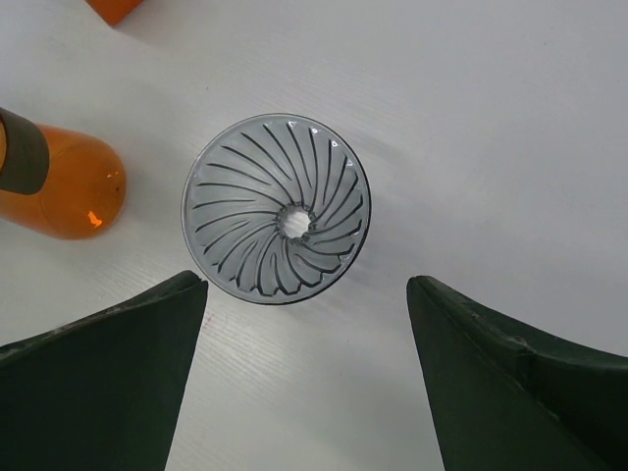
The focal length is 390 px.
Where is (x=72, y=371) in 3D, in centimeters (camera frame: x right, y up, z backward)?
(-4.3, -2.5, -6.8)

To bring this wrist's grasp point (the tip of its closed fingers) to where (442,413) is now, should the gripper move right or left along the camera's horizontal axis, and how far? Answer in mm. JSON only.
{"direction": "right", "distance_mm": 41}

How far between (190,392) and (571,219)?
311 millimetres

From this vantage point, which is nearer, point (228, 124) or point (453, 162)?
point (453, 162)

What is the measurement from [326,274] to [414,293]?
0.080 m

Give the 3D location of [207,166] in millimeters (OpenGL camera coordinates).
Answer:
(-62, 40, -230)

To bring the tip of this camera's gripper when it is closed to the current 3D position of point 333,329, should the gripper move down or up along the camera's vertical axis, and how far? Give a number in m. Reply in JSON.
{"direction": "down", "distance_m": 0.053}

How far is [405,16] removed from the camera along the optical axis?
30.8 centimetres

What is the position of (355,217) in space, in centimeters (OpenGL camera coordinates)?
(2.5, 0.9, -21.9)

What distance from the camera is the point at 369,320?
0.285 meters

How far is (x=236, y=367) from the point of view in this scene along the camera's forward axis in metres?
0.293

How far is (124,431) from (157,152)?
0.901ft

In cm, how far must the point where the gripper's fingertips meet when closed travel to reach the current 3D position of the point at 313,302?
14.6

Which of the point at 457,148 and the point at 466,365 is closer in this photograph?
the point at 466,365

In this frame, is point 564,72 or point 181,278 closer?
point 181,278

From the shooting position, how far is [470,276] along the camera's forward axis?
0.279 metres

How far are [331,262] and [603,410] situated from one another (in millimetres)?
171

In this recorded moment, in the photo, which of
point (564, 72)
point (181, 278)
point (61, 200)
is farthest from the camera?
point (564, 72)

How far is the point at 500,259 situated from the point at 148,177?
0.285m

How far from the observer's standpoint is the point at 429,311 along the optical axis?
12.4 centimetres

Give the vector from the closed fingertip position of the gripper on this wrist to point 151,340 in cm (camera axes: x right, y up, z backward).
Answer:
(-4.0, -1.0, 4.8)

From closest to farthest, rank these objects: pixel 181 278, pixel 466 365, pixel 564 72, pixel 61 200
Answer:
pixel 466 365 → pixel 181 278 → pixel 61 200 → pixel 564 72

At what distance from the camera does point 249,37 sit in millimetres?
323

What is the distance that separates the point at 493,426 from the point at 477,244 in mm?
219

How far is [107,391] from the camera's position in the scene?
0.080 m

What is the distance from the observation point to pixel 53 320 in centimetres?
31.8

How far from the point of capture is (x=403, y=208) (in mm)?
291
